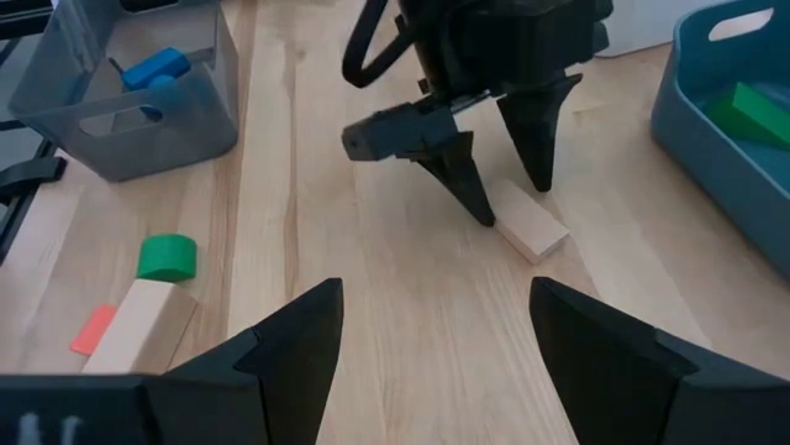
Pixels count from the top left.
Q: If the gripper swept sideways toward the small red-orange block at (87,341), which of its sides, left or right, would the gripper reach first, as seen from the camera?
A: Right
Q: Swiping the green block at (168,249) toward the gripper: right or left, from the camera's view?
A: Right
